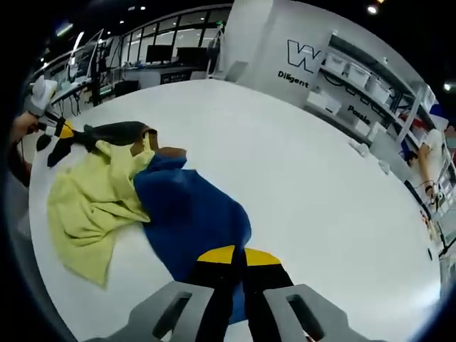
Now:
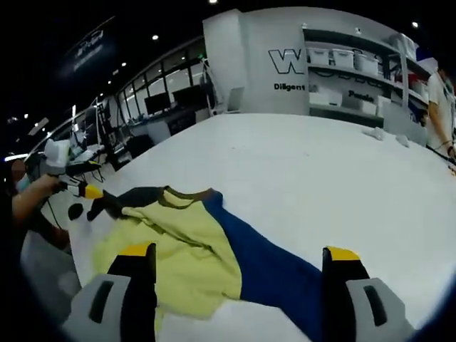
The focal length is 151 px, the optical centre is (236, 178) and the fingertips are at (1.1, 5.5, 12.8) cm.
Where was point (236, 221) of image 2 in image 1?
[202, 181]
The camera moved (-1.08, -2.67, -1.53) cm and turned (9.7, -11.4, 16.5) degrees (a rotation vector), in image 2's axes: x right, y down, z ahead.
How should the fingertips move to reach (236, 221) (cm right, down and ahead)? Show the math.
Match in image 1: (202, 181)
Lens distortion: too large to triangulate
Estimated depth ≈ 23.6 cm
Right of the camera = (x - centre x) × depth / focal length = (236 - 236) × 23.6 / 151 = 0.0 cm
Down from the camera = (y - centre y) × depth / focal length = (221 - 178) × 23.6 / 151 = 6.7 cm
Offset = (right, down, depth) - fingertips = (0.0, 6.7, 23.6) - (1.1, 5.5, 12.8) = (-1.1, 1.2, 10.8) cm
If I closed now, would that point be between the fingertips? no
